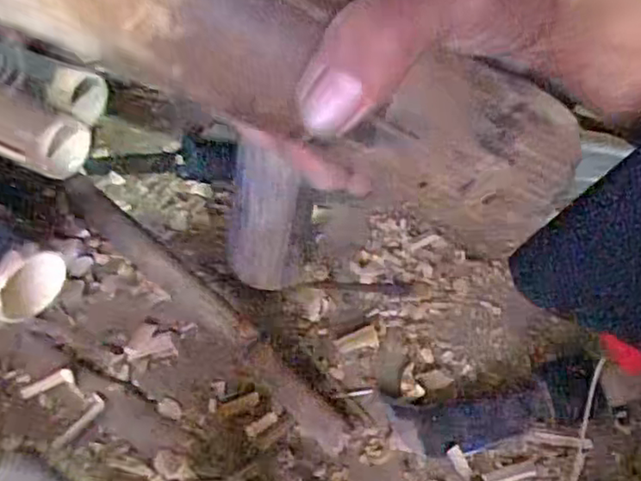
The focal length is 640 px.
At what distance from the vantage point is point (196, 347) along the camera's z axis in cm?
57.6

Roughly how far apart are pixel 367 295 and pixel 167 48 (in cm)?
44.9

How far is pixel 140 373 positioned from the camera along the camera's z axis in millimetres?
568

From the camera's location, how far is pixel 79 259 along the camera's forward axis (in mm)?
633

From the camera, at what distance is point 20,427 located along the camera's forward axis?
539 millimetres

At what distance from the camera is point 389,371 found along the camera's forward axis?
1.843 feet

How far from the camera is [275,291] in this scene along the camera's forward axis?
60.5cm

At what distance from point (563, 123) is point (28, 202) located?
1.811 feet

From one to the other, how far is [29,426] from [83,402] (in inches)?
1.74

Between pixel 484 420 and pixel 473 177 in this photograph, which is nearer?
pixel 473 177

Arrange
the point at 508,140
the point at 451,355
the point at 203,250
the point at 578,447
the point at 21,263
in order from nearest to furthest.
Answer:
the point at 508,140, the point at 21,263, the point at 578,447, the point at 451,355, the point at 203,250

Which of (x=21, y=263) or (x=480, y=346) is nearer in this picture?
(x=21, y=263)

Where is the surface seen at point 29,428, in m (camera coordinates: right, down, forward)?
(-0.237, 0.154, 0.539)

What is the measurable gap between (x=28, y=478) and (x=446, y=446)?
1.001ft

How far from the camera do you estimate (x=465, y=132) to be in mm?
221

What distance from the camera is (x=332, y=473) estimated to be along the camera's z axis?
50.6 centimetres

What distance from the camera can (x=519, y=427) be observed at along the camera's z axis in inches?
20.36

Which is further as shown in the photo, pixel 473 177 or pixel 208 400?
pixel 208 400

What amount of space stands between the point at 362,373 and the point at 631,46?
0.378 meters

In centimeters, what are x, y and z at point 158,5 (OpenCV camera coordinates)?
(-4.3, -6.3, 17.5)

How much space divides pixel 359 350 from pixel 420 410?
0.077m

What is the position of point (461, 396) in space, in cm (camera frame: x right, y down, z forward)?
(12.1, 13.3, 54.2)

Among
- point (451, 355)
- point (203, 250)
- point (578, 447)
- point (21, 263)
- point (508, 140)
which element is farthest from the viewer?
point (203, 250)
